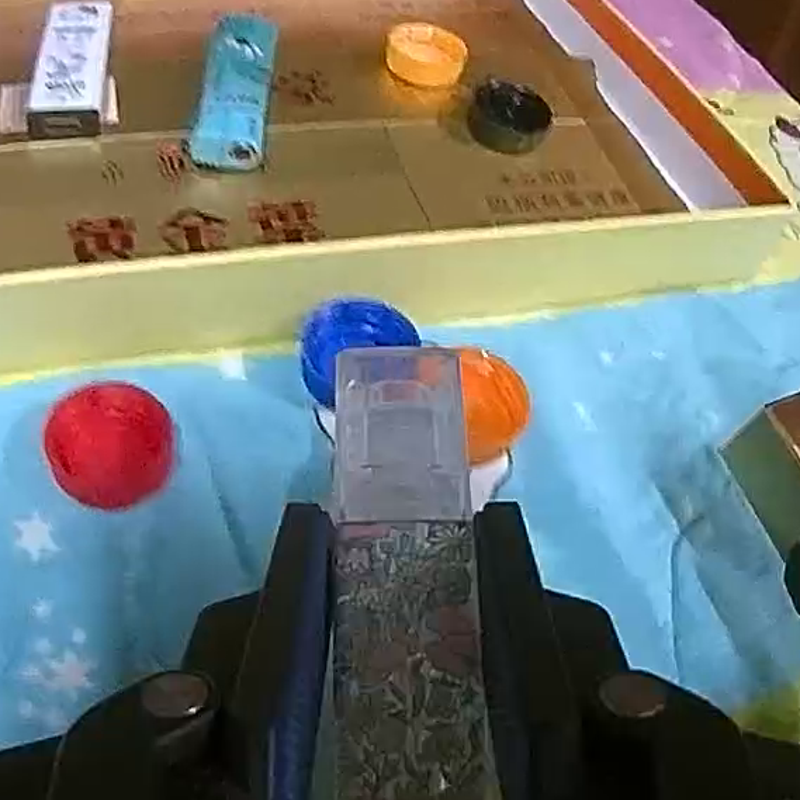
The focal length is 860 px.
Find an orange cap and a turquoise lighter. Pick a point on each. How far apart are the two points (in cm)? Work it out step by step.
Orange cap: pixel (425, 54), depth ≈ 31.9 cm
Turquoise lighter: pixel (238, 93), depth ≈ 27.6 cm
Difference in the image plane ≈ 6.8 cm
Depth difference = 31.9 − 27.6 = 4.3 cm
Straight-line distance = √(difference in the image plane² + depth difference²) = √(6.8² + 4.3²) = 8.0 cm
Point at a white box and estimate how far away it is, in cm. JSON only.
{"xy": [69, 65], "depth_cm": 27.2}
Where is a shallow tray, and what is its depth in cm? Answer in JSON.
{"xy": [277, 293], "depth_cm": 21.4}
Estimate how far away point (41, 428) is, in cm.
19.5
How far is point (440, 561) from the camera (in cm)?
11.4
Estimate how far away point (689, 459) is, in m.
0.224
